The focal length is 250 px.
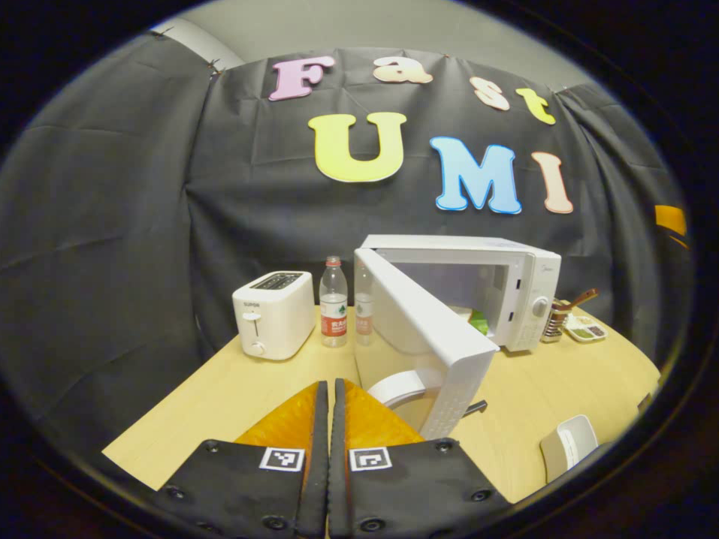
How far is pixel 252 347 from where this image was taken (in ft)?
1.544

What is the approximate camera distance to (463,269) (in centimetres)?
56.5

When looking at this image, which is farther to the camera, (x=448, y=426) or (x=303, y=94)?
(x=303, y=94)

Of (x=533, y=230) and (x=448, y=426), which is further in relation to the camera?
(x=533, y=230)

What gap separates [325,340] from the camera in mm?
568

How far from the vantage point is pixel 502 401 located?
0.321 m

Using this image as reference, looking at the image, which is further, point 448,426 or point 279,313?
point 279,313

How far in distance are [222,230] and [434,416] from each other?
892mm

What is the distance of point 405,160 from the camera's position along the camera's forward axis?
755 mm

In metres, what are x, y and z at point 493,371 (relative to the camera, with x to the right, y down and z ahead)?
(0.297, 0.245, 0.416)

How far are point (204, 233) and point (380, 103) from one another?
0.884 m

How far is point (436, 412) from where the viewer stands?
106 millimetres

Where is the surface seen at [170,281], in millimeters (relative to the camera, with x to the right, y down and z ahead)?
(-649, 43, 641)

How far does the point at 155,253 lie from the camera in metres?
0.576

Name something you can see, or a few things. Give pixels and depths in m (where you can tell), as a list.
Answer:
- small white dish (569, 446)
- wooden table (243, 389): 0.369 m
- microwave (513, 284): 0.445 m
- water bottle (333, 302)
- white toaster (273, 312): 0.453 m
- white plate (399, 386): 0.127 m

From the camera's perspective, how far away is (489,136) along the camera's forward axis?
0.727 m

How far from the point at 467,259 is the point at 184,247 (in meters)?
0.897

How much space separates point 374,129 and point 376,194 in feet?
0.964
